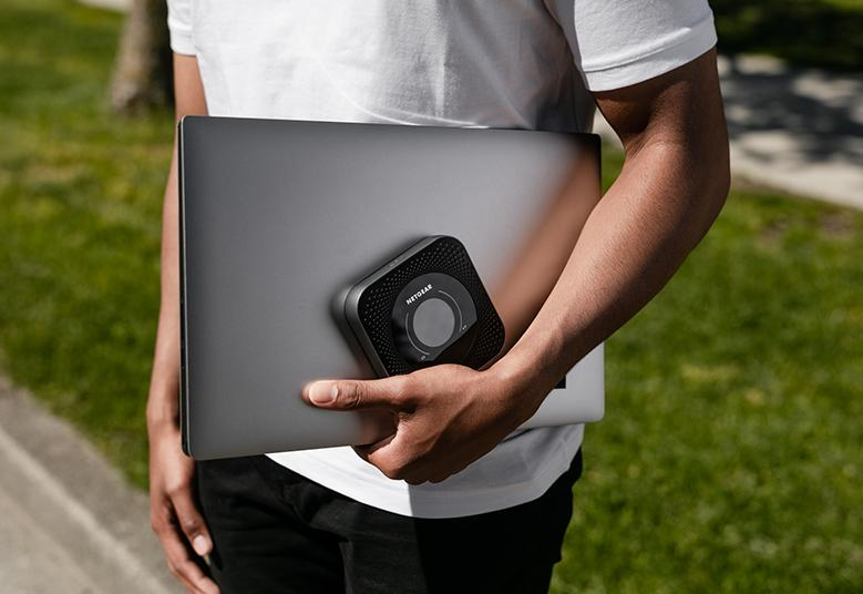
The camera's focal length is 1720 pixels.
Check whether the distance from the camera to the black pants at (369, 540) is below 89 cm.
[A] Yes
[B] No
B
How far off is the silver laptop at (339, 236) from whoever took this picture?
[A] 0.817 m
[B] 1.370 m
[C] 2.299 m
B
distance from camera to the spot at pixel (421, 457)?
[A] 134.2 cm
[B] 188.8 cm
A
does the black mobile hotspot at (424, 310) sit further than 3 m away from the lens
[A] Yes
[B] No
B
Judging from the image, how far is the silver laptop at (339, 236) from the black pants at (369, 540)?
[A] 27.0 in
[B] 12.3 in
B
